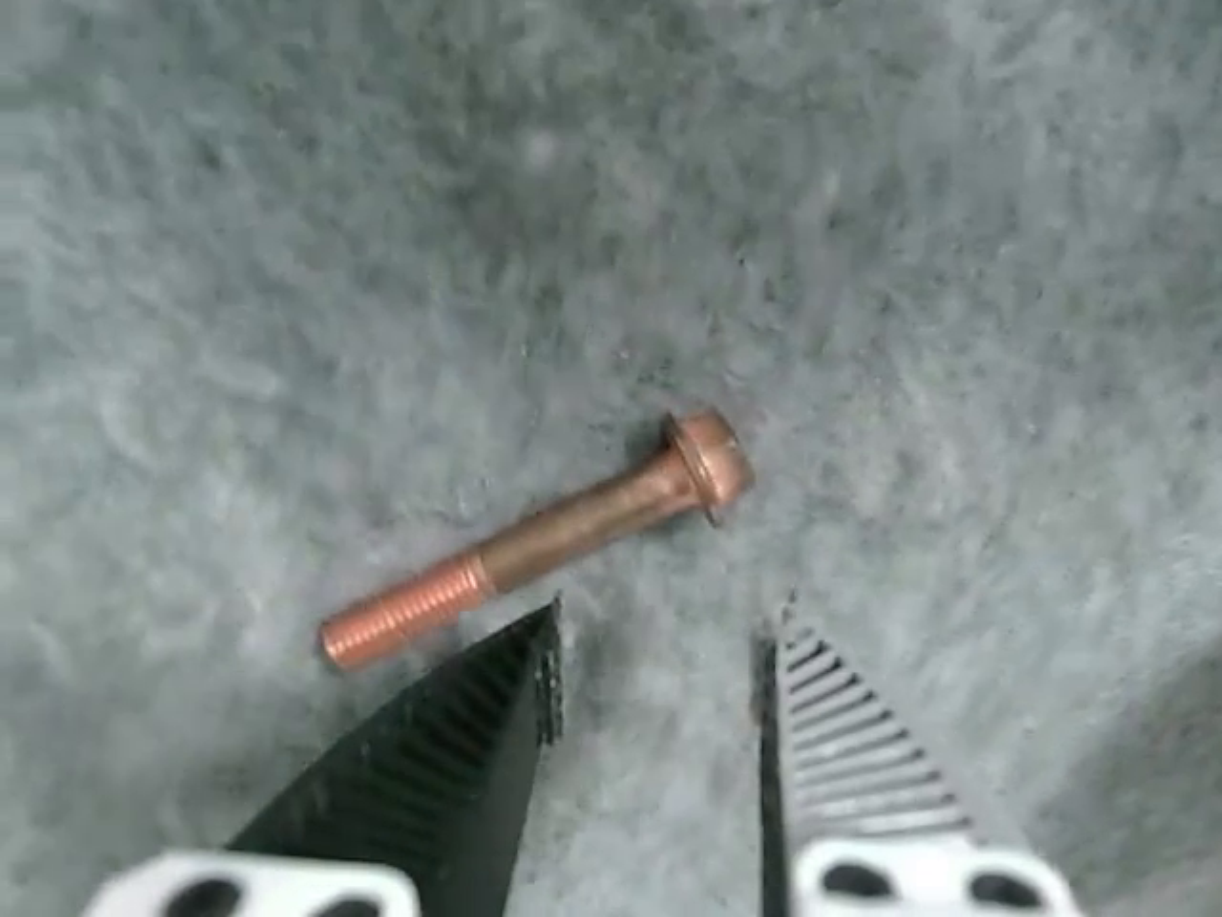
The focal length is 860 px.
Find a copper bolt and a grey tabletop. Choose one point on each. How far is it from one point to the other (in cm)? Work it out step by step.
Copper bolt: pixel (543, 539), depth ≈ 15.1 cm
Grey tabletop: pixel (289, 230), depth ≈ 12.4 cm
Difference across the image ≈ 5.8 cm
Depth difference = 15.1 − 12.4 = 2.7 cm
Straight-line distance = √(difference across the image² + depth difference²) = √(5.8² + 2.7²) = 6.4 cm
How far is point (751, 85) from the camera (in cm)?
13.0
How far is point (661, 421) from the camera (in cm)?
15.0
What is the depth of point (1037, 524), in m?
0.18
